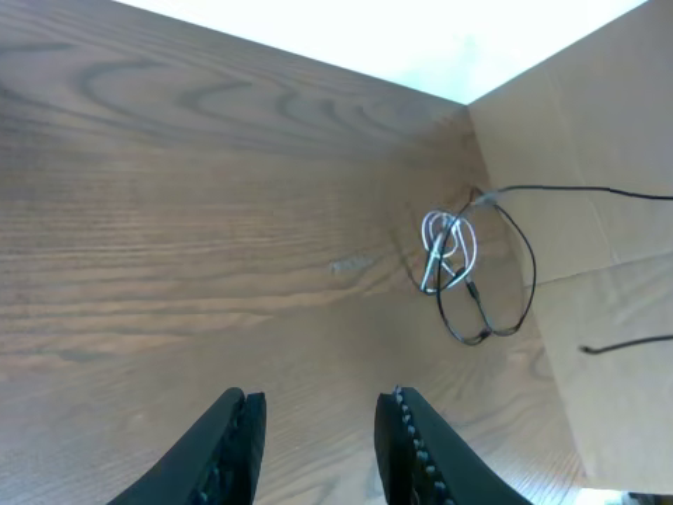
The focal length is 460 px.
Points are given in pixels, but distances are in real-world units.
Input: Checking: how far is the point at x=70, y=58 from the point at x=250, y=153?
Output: Roughly 19.8 cm.
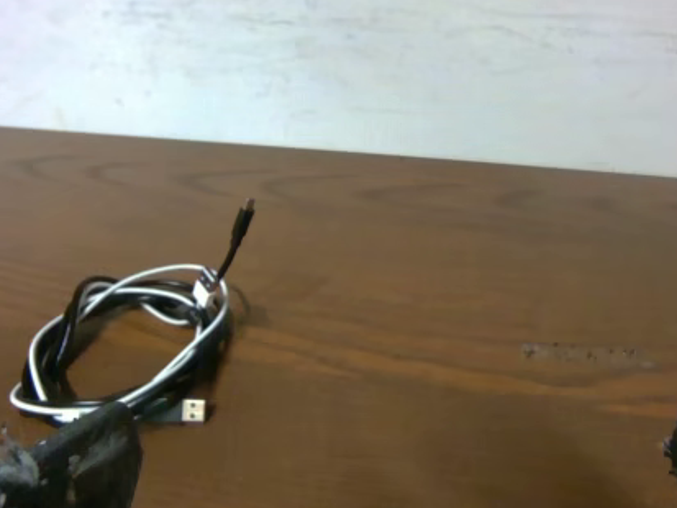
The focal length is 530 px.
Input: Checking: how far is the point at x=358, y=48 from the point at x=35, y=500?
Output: Roughly 55.9 cm.
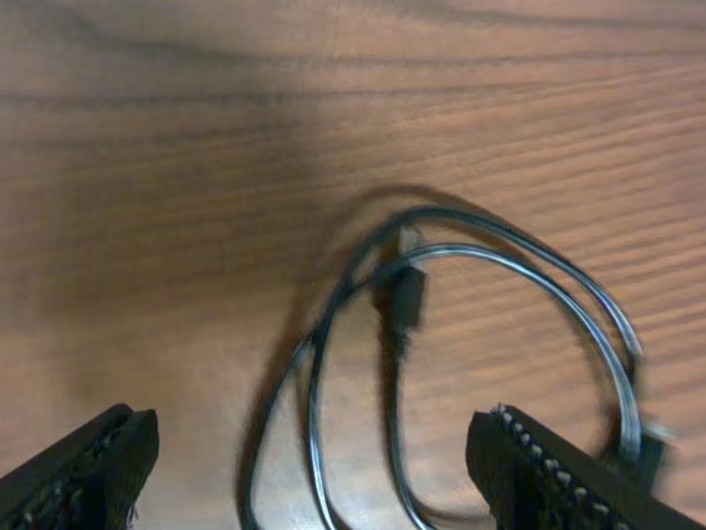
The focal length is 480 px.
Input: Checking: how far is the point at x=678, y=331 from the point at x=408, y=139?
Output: Roughly 13.9 cm.
